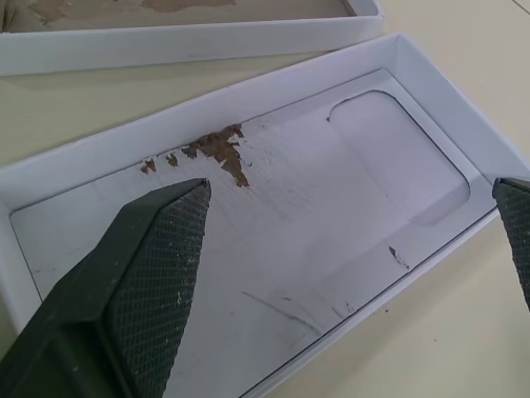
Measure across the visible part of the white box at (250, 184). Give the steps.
True size: about 9.9 cm
Edges: (216, 90), (313, 356)
Apparent size = sqrt((313 - 216)^2 + (356 - 90)^2) = 283 px
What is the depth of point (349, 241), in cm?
16.0
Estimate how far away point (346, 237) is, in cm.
16.1
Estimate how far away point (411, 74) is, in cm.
21.1
